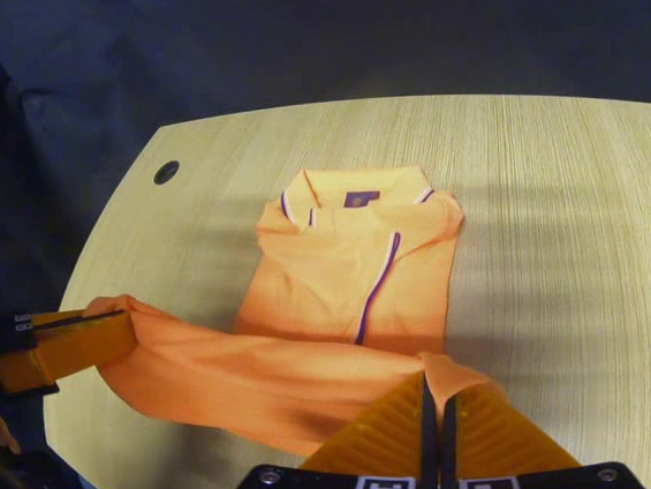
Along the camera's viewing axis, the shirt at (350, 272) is 0.33 metres out.
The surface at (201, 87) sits 0.55 metres from the camera.
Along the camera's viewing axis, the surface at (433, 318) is 0.29 metres out.
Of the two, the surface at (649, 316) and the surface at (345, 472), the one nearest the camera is the surface at (345, 472).
